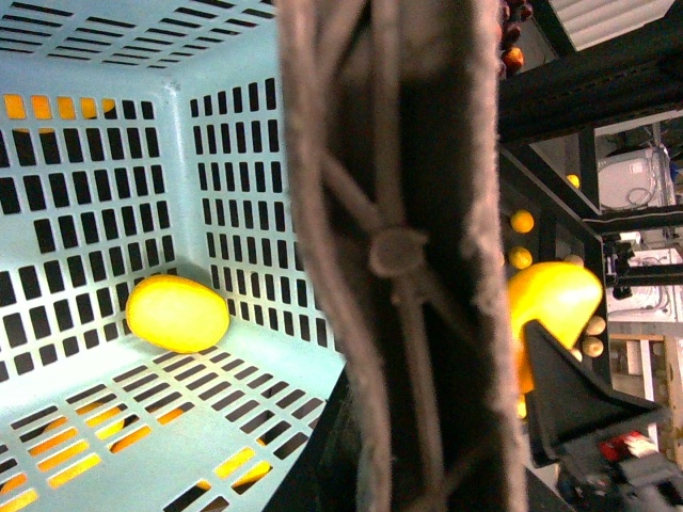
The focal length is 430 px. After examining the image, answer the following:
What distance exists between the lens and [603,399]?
0.079m

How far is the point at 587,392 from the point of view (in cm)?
8.2
